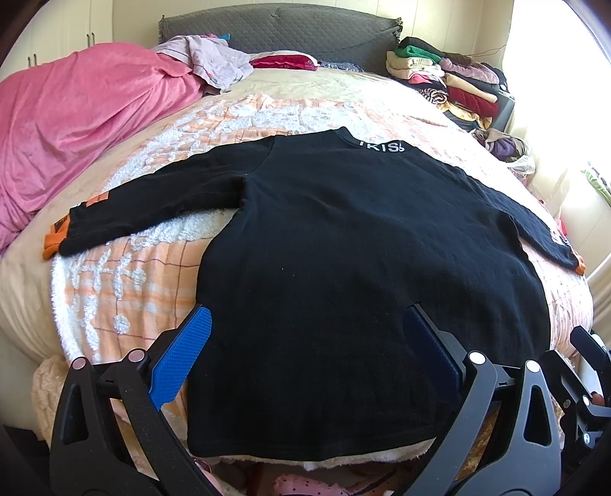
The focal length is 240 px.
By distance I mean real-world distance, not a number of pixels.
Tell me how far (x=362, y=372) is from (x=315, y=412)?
0.046 metres

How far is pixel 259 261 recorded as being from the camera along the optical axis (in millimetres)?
188

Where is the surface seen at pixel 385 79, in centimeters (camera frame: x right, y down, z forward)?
(56.0, -114.2, 128.3)

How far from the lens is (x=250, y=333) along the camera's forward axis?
0.523ft

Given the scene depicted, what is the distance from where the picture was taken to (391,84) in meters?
1.166

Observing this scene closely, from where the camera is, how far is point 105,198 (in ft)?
0.815

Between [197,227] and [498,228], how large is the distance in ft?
1.329

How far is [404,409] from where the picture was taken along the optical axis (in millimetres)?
143

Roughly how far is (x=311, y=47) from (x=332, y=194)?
1957mm

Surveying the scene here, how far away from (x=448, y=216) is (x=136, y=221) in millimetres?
395

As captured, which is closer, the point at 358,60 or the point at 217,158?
the point at 217,158

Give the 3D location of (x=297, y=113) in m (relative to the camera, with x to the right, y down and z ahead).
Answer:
(-0.018, -0.313, 0.508)

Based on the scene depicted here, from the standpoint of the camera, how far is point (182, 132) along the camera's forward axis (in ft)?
1.345

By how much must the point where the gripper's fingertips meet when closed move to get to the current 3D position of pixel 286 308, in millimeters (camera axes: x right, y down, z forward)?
(-13, 14, 42)

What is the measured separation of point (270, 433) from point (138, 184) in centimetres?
34.2

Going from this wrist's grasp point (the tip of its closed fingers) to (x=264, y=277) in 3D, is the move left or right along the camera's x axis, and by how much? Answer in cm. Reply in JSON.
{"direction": "left", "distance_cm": 3.1}

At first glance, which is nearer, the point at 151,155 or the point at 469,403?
the point at 469,403

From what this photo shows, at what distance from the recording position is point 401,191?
304 millimetres

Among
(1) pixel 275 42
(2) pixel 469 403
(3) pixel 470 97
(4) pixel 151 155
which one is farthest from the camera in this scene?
(1) pixel 275 42

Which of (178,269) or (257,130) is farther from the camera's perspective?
(257,130)

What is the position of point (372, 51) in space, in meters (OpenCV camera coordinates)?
(0.579, -1.642, 1.453)

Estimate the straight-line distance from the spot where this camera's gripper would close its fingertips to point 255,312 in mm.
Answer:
54

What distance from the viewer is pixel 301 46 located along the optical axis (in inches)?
56.81

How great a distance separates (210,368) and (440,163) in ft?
1.573

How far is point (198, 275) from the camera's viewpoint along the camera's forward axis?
0.174 meters

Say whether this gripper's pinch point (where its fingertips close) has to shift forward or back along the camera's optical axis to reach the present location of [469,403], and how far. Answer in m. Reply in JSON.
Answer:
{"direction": "back", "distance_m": 0.088}

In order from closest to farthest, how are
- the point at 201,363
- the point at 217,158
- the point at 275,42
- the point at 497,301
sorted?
the point at 201,363 → the point at 497,301 → the point at 217,158 → the point at 275,42
